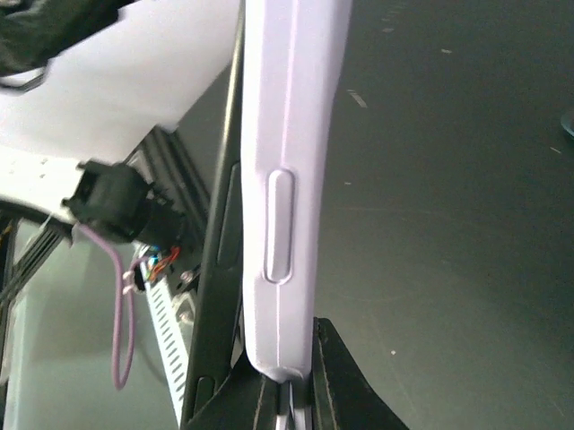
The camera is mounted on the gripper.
Query: The spot at pixel (492,293) — depth?
(a) 0.15 m
(b) 0.26 m
(c) 0.42 m
(d) 0.70 m
Result: b
Query: Give me the direct distance from the spot at pixel (404,328) to the spot at pixel (492,293).
(a) 0.25 m
(b) 0.07 m
(c) 0.16 m
(d) 0.11 m
Result: b
Query: Estimate the distance that separates the spot at pixel (434,342) and the spot at pixel (353,125).
(a) 0.13 m
(b) 0.24 m
(c) 0.04 m
(d) 0.07 m
Result: b
Query: How far away from the viewer does the spot at pixel (441,417) sit?
(a) 0.35 m
(b) 0.12 m
(c) 0.17 m
(d) 0.24 m
Result: d
Query: Say the depth of the spot at pixel (362,287).
(a) 0.77 m
(b) 1.20 m
(c) 0.49 m
(d) 0.32 m
Result: d
Query: Work out how far the spot at pixel (404,328) is from the camera's viewpoint.
(a) 0.55 m
(b) 1.06 m
(c) 0.28 m
(d) 0.15 m
Result: c
Query: What's the range from the camera to the spot at pixel (343,184)?
(a) 0.10 m
(b) 0.05 m
(c) 0.19 m
(d) 0.38 m
Result: d
